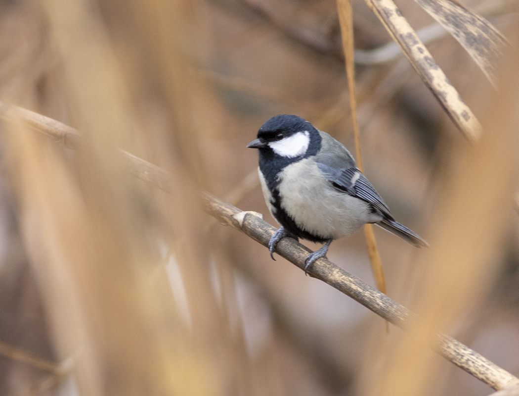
(1) camera to the bird seen at column 317, row 187 distance pls
(in mm)
Solution: That's 381 mm.
(2) Determine whether the spot at pixel column 208, row 322 or the spot at pixel column 513, row 336 is closer to the camera.
Solution: Going with the spot at pixel column 208, row 322.
(3) If I drew a straight line from the spot at pixel column 208, row 322 to the bird seen at column 317, row 187, how long would it be? (in mm)
Solution: Around 205 mm, point to point.
(4) distance camera the spot at pixel column 187, row 187
(in mm)
Solution: Depth: 185 mm.
